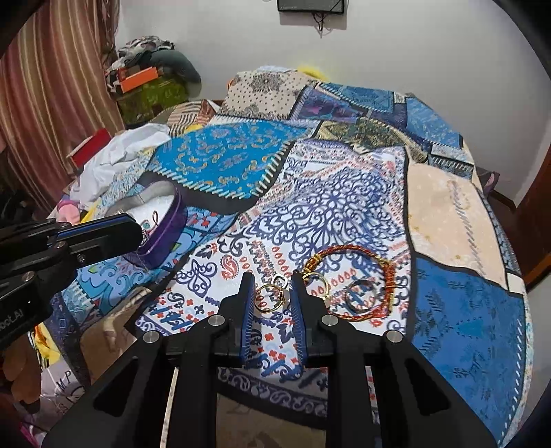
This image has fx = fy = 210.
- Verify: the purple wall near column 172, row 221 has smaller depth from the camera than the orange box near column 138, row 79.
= yep
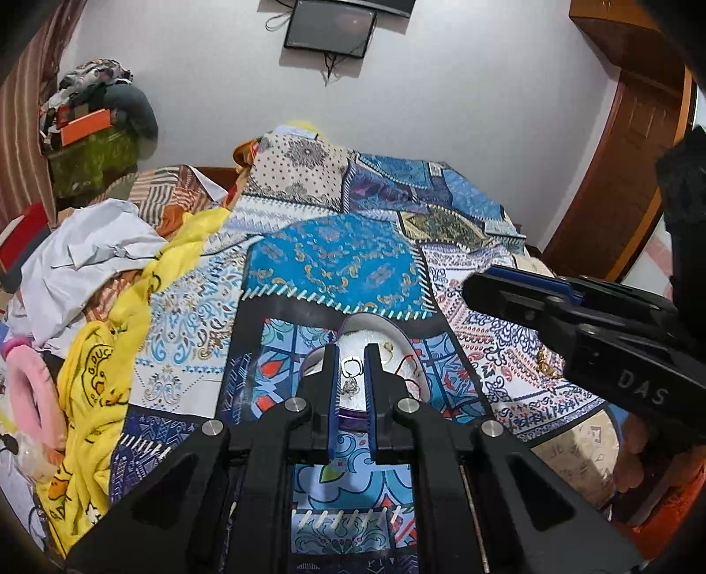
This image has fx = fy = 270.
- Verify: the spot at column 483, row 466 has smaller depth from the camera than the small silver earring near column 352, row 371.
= yep
